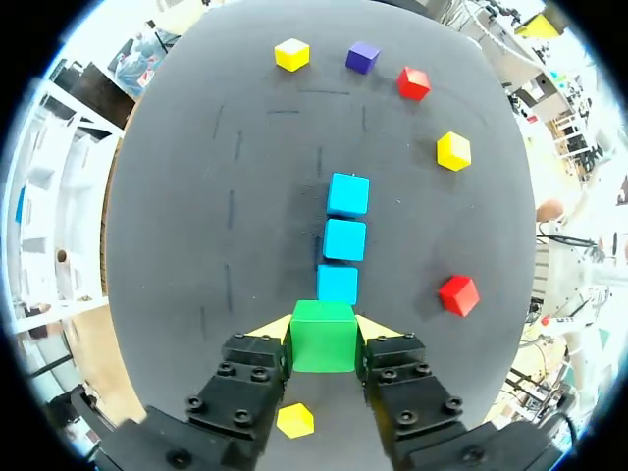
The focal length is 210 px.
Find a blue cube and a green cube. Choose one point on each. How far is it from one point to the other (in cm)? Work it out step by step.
Blue cube: at (347, 200), depth: about 16.1 cm
Green cube: at (324, 328), depth: about 9.1 cm
Offset across the image: about 7.5 cm
Depth offset = 16.1 - 9.1 = 7.0 cm
Straight-line distance = sqrt(offset across the image^2 + depth offset^2) = sqrt(7.5^2 + 7.0^2) = 10.3 cm
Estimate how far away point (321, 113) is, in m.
0.19
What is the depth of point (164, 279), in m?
0.17
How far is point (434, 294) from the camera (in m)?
0.20
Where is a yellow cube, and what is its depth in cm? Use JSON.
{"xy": [452, 146], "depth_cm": 16.9}
